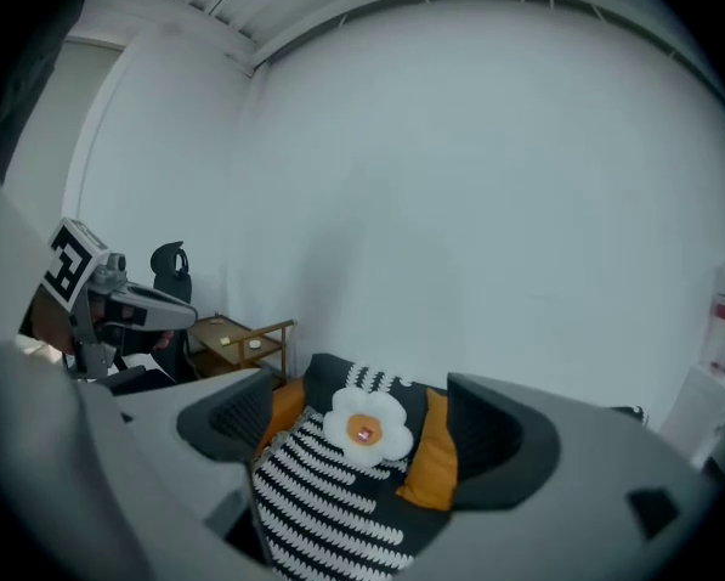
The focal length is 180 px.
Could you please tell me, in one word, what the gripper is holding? Nothing
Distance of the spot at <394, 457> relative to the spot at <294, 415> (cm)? 42.2 cm
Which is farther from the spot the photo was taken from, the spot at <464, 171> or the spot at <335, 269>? the spot at <335, 269>
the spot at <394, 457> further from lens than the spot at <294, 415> no
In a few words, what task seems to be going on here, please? Tidying a sofa
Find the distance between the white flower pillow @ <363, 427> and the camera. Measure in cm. 57.1 cm
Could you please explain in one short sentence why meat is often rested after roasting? Resting helps the meat keep its juices when it is cut.
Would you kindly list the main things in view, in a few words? Flower pillow, orange pillow, striped throw, sofa, wooden table, another gripper
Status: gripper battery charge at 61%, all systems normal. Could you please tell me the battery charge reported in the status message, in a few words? 61%
